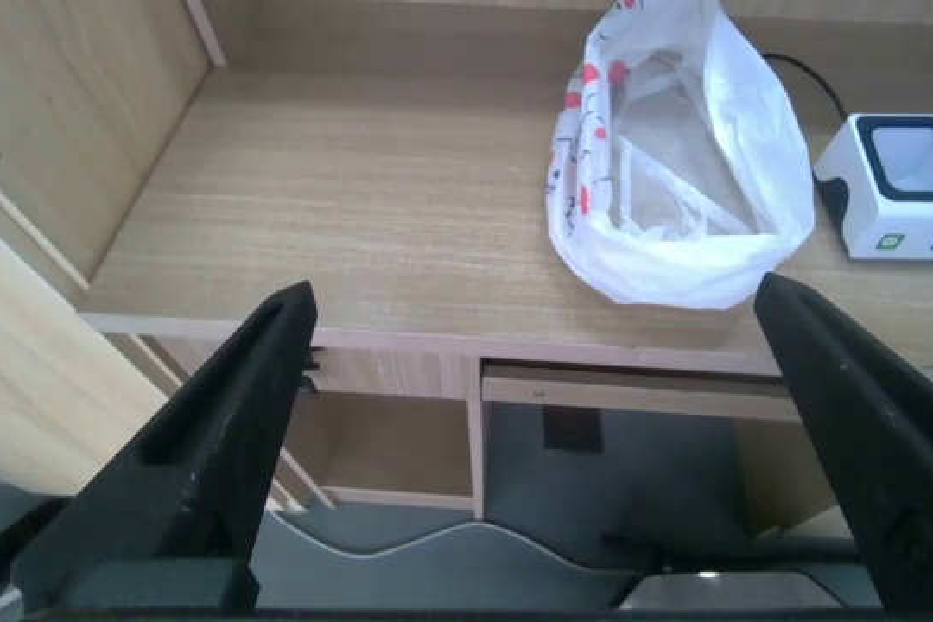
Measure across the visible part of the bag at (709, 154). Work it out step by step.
Physical span: about 19.8 cm
Opposite edges: (552, 154), (807, 154)
Span in the image = 807 - 552 = 255 px
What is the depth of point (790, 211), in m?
0.41
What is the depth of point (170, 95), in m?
0.54
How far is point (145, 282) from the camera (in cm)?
44.7
